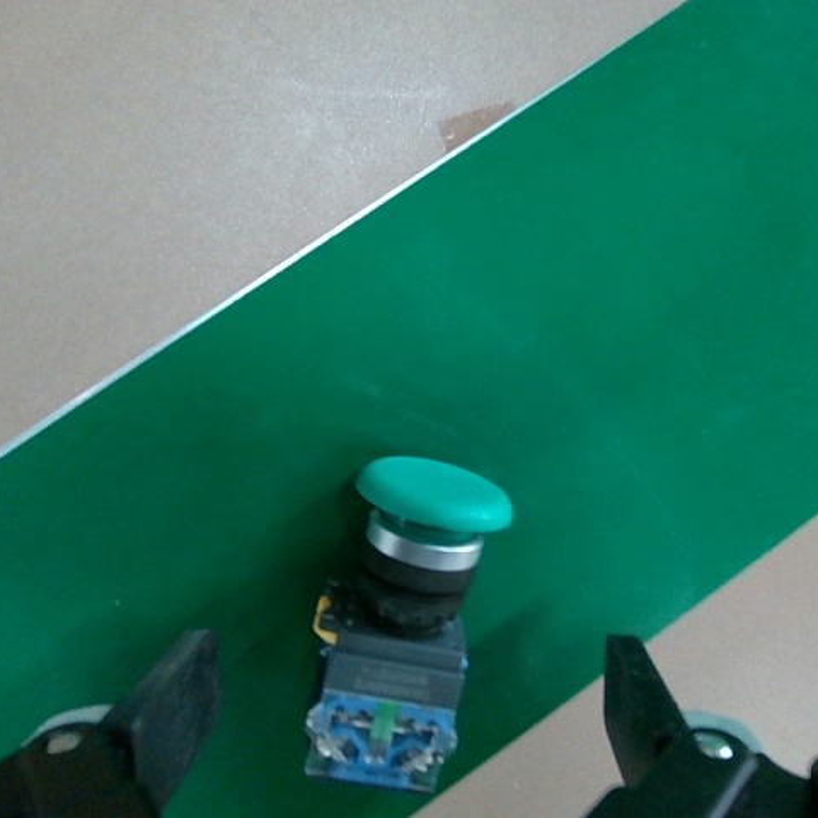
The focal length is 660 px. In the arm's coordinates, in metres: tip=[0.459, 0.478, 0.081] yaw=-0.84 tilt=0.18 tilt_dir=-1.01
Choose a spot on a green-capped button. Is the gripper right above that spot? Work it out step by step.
Green-capped button: at (406, 631)
Where the gripper would land: (417, 651)
Gap right in the picture: about -0.002 m
Gap up in the picture: about 0.006 m
Picture right, in the arm's axes = (cos(yaw), sin(yaw)) = (cos(-0.84), sin(-0.84)) = (0.667, -0.745)
Picture up, in the arm's axes = (-sin(yaw), cos(yaw)) = (0.745, 0.667)
Move = gap right * picture right + gap up * picture up = -0.002 * (0.667, -0.745) + 0.006 * (0.745, 0.667) = (0.003, 0.005) m
New position = tip + move = (0.459, 0.478) + (0.003, 0.005) = (0.462, 0.483) m
Length of the move = sqrt(0.003^2 + 0.005^2) = 0.006 m
Lined up (within 0.02 m)? 0.006 < 0.02, so yes
